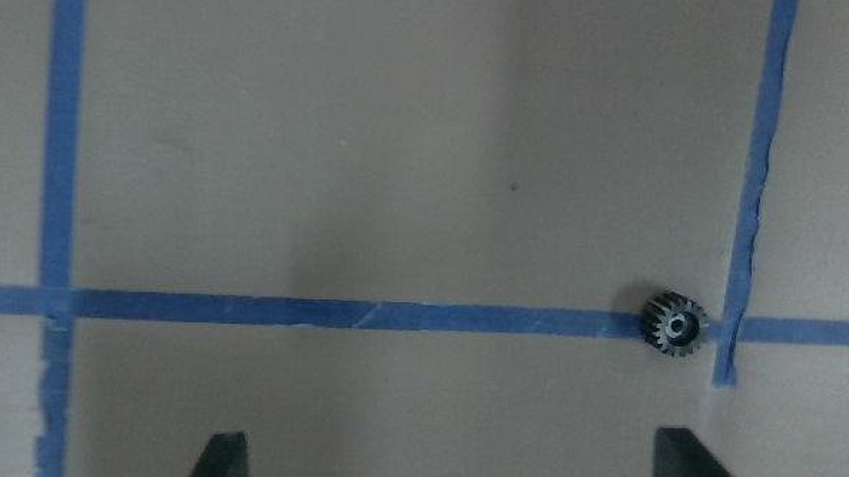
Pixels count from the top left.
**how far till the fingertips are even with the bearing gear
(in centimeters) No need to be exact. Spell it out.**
seven centimetres

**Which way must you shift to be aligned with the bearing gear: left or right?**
right

